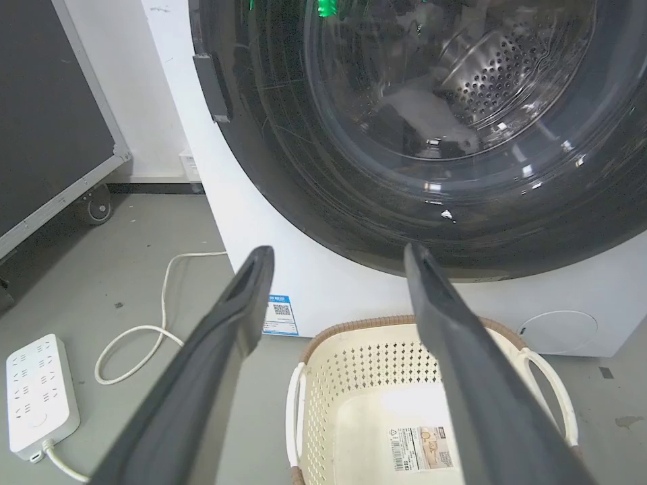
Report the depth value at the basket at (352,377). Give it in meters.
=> 0.514 metres.
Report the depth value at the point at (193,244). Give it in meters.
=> 0.921 metres.
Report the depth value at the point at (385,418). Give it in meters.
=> 0.500 metres.
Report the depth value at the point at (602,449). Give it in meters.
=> 0.428 metres.
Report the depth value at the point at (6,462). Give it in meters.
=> 0.527 metres.
